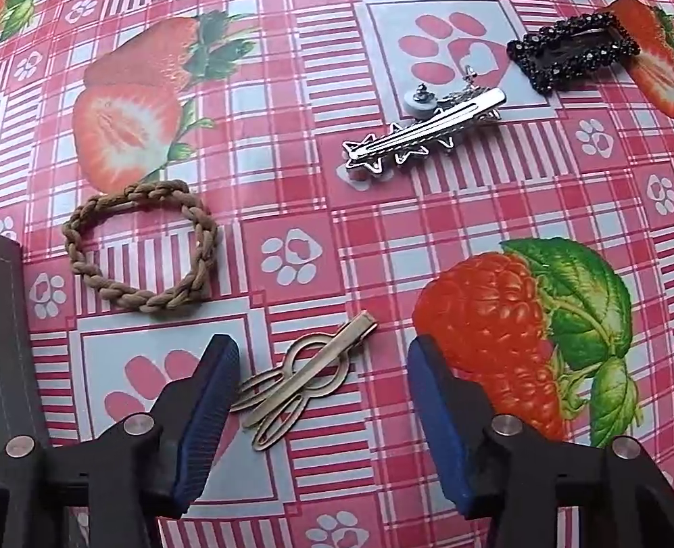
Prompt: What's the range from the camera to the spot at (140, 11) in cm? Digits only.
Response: 15.6

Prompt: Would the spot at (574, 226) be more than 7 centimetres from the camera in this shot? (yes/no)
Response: Yes

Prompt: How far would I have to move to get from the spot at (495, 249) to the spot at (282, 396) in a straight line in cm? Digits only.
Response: 8.4

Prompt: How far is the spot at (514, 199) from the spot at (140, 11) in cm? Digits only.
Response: 18.8

